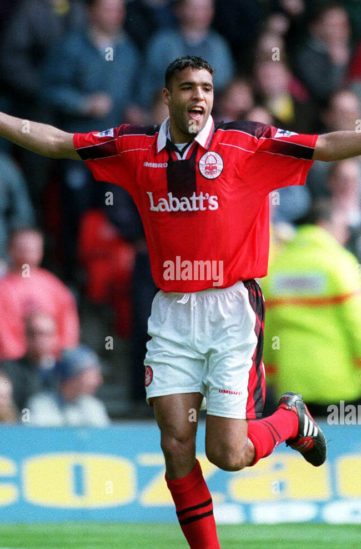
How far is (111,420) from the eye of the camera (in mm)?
9862

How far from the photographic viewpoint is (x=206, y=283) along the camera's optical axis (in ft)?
19.3

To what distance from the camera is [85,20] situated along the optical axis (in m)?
10.8

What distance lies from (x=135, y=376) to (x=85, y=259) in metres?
1.07

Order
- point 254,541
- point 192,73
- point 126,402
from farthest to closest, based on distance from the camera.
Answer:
point 126,402 → point 254,541 → point 192,73

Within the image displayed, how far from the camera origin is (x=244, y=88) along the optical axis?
34.8 feet

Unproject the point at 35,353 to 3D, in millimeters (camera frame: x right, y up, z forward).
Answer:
(-1094, -599, 9432)

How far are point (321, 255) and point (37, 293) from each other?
2.23m

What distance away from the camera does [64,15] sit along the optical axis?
35.6 ft

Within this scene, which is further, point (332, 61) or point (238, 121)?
point (332, 61)

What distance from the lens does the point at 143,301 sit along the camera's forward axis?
32.6 feet

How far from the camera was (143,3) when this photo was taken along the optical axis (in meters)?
11.2

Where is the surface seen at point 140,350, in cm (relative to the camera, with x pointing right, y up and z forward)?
(-32, -61, 998)

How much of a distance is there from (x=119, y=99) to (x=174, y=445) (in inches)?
211

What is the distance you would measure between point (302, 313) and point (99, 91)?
9.43 feet

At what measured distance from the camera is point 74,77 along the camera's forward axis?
1066 cm

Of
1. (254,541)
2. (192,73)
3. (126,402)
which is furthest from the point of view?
(126,402)

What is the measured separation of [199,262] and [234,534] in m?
3.19

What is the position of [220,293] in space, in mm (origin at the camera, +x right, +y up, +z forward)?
(192, -91, 5939)

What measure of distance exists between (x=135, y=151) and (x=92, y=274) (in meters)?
4.32

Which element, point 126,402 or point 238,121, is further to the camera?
point 126,402

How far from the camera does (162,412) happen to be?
19.2ft

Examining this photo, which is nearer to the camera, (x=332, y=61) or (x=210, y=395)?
(x=210, y=395)
